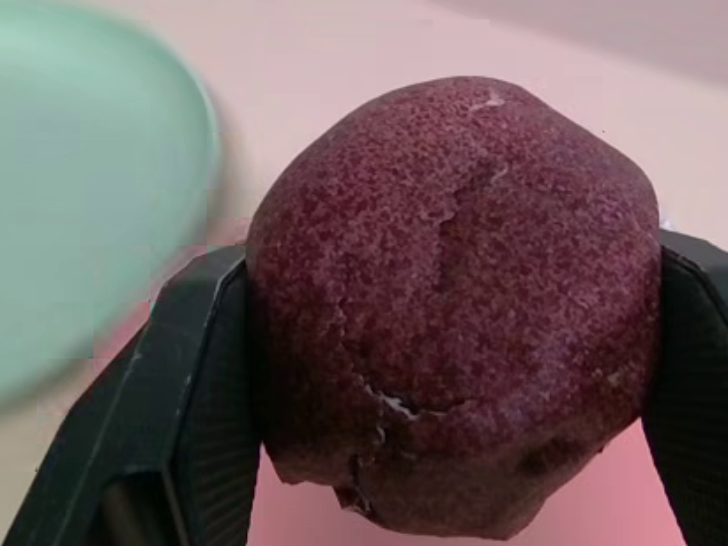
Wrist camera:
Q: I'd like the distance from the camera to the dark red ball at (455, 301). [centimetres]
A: I'd say 7.2 cm.
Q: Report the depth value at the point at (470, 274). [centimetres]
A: Maybe 7.4 cm.
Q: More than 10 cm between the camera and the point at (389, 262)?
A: No.
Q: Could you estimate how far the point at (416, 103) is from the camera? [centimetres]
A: The camera is 8.7 cm from the point at (416, 103).
